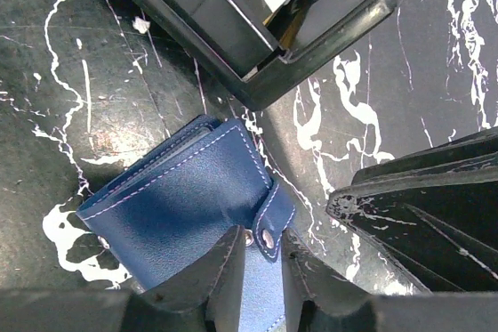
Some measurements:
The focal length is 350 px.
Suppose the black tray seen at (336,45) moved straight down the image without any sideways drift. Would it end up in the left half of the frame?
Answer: No.
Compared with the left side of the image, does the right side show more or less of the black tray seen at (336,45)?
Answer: More.
